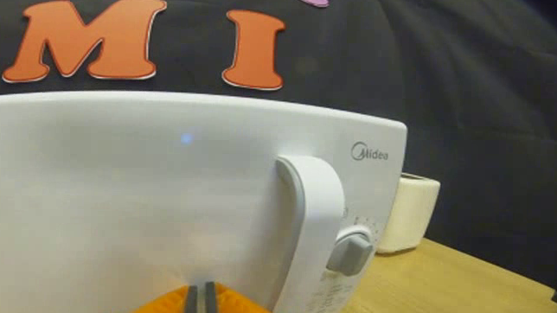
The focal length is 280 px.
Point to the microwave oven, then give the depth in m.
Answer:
[125, 209], 0.117 m

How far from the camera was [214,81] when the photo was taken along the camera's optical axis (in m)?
0.612

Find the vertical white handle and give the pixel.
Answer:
(311, 226)

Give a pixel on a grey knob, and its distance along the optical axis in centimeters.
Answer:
(350,252), 17.7 centimeters

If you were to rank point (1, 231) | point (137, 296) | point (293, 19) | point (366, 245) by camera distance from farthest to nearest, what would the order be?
point (293, 19), point (366, 245), point (137, 296), point (1, 231)

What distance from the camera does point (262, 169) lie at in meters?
0.145

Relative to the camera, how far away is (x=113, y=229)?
0.380ft

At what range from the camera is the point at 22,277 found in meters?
0.093

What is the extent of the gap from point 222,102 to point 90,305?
158 mm

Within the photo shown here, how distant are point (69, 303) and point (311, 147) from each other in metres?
0.183

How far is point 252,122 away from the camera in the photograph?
0.452 feet

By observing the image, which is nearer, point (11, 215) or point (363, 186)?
point (11, 215)

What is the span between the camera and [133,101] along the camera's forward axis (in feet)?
0.360

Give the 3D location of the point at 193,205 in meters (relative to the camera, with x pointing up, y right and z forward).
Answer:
(-0.028, -0.042, 0.132)

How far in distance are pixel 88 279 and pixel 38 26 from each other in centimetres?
68.2

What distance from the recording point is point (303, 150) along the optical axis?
0.507ft

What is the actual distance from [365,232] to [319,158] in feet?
0.260

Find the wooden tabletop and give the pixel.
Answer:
(463, 304)

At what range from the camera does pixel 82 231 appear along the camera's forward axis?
109mm

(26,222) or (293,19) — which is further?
(293,19)

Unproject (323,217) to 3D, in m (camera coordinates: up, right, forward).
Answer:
(-0.034, 0.024, 0.137)
